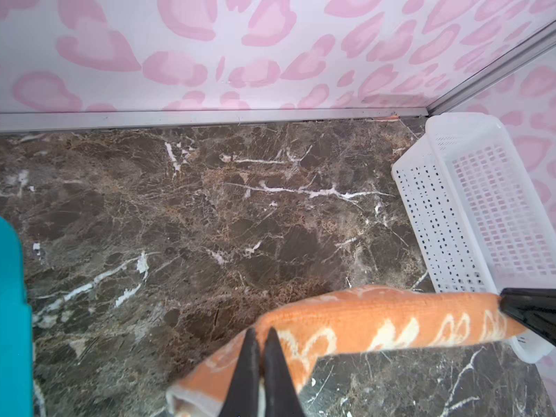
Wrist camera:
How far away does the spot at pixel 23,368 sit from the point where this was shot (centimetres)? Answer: Looks like 12.1 centimetres.
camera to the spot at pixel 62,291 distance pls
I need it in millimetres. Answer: 212 millimetres, roughly.
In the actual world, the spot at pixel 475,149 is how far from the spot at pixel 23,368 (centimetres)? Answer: Straight line: 72.1 centimetres.
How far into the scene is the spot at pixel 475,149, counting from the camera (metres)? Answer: It's 0.530 metres away.
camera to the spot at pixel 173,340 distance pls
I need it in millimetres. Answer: Close to 246 millimetres.
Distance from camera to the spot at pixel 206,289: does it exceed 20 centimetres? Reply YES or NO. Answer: YES
